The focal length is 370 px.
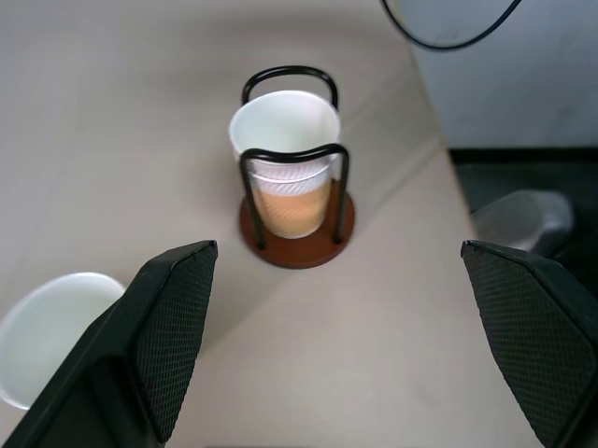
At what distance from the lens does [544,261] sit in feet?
0.257

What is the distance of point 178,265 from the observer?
7.8cm

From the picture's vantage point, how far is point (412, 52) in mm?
446

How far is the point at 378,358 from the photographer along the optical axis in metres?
0.266

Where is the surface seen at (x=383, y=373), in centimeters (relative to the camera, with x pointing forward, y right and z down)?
(26.1, 5.9, 10.5)

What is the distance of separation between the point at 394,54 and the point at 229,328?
14.63 inches

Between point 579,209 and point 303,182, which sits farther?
point 579,209

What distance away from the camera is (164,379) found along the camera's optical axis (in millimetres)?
69

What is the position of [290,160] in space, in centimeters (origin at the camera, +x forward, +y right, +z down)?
(21.6, -0.6, -3.9)

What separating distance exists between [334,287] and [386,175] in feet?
0.409

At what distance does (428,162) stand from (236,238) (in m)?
0.198

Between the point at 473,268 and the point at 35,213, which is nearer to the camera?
the point at 473,268

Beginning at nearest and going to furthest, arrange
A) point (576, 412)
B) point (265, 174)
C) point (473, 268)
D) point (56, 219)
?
1. point (576, 412)
2. point (473, 268)
3. point (265, 174)
4. point (56, 219)

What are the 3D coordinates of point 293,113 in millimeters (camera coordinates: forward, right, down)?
(270, -4, -84)

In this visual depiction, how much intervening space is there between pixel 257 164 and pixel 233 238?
11.1cm

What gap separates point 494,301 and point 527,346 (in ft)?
0.049

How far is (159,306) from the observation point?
0.221 feet

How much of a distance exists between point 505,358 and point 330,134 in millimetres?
201

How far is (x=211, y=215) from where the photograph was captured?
333mm

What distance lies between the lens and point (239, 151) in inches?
9.30

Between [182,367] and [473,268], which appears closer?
[182,367]

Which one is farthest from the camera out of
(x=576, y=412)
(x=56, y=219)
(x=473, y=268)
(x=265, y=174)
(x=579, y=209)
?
(x=579, y=209)

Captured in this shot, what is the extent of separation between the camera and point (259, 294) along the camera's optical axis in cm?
29.3
